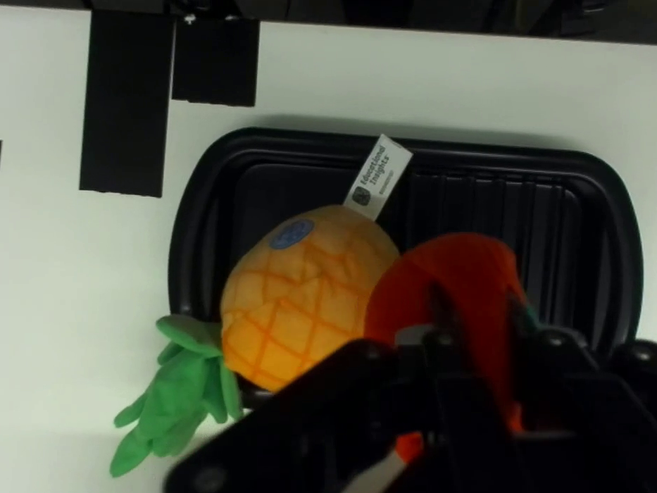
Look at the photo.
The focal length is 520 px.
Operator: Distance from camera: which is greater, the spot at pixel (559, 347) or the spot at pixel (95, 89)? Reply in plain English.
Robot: That's the spot at pixel (95, 89).
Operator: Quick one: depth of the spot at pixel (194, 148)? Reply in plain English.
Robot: Around 31.7 centimeters.
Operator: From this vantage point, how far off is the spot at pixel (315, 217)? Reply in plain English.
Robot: Approximately 25.8 centimeters.
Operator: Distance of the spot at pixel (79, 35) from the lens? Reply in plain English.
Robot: Somewhere near 32.1 centimeters.
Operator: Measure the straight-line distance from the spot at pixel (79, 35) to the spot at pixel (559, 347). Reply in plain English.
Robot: 32.2 centimeters
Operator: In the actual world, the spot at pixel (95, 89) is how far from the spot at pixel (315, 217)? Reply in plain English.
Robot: Around 16.6 centimeters, point to point.
